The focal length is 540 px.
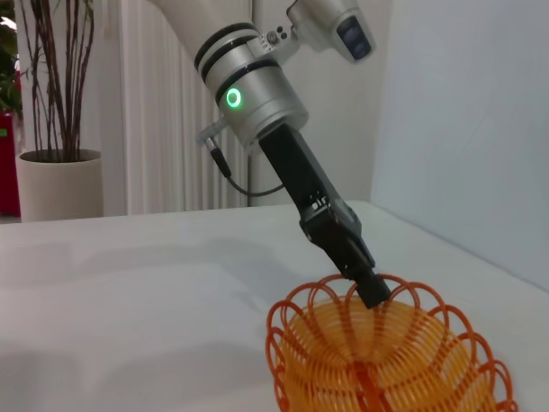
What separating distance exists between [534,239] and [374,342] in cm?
28.7

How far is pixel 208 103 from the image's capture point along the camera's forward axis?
1.705 meters

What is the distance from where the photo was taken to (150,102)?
1656 mm

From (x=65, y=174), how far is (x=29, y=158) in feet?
1.015

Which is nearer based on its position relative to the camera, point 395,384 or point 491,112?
point 395,384

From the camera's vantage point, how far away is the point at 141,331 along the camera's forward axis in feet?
1.507

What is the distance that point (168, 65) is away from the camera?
64.30 inches

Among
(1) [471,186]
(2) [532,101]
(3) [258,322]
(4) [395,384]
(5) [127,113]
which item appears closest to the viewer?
(4) [395,384]

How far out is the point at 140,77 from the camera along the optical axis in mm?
1626

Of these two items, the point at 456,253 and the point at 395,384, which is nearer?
the point at 395,384

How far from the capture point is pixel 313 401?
347 millimetres

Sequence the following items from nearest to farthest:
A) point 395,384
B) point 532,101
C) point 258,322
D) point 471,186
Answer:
point 395,384 < point 258,322 < point 532,101 < point 471,186

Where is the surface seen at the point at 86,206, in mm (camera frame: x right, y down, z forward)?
(-703, 2, 2065)

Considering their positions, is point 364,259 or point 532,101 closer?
point 364,259

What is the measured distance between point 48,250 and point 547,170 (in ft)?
1.803

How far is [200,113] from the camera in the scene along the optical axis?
170.8 centimetres

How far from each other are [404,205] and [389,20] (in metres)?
0.275

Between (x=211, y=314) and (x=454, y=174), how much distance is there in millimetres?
371

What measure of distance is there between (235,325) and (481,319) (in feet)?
0.738

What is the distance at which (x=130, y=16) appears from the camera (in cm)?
157.0

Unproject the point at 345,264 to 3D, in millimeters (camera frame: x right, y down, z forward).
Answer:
(48, 39, 369)

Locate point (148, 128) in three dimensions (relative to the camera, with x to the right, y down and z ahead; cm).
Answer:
(-38.4, -23.9, 168.0)

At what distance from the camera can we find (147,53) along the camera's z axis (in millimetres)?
1609
